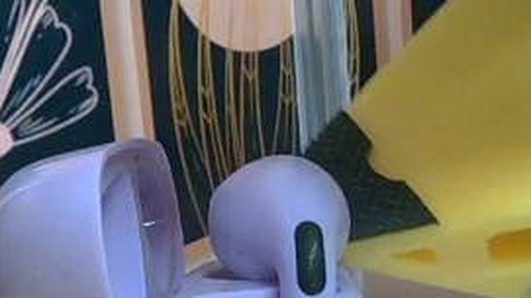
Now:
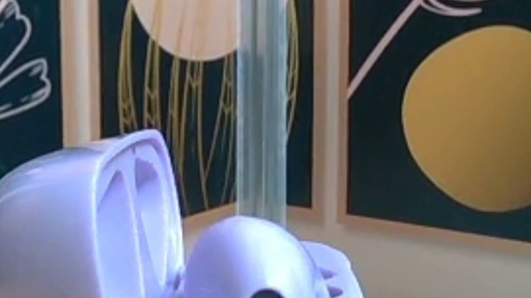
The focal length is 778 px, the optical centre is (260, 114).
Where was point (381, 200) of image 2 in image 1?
hidden
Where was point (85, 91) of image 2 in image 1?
[134, 96]
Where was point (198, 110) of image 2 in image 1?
[257, 103]
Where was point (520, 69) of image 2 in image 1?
out of view
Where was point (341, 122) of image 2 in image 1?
hidden
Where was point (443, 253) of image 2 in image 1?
out of view
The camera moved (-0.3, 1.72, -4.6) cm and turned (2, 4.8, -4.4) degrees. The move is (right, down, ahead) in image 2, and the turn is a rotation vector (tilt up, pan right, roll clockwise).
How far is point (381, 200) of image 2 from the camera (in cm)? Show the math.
Same point in image 1: hidden, so can't triangulate
Estimated depth ≈ 82.3 cm
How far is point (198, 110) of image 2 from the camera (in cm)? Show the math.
Same point in image 1: (257, 103)
Lens distortion: small
Corrected for the turn = (257, 103) rotated by (-2, -4.8, 4.4) degrees = (192, 127)
Parallax in y = 127 - 110 = 17 px
Pixels from centre = 127 - 114 = 13 px
Depth = (focal length · move down - pixels from centre · move ahead) / parallax = (778 · 1.72 - 13 · (-4.6)) / 17 = (1338.16 - (-59.8)) / 17 = 1397.96 / 17 = 82.2 cm
